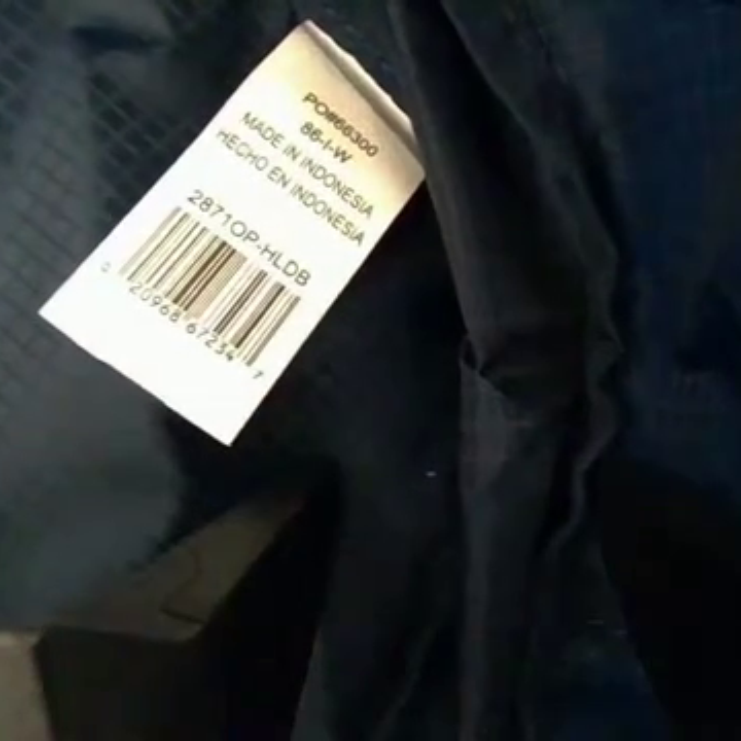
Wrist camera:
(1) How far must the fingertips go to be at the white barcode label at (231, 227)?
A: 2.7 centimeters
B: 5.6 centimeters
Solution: B
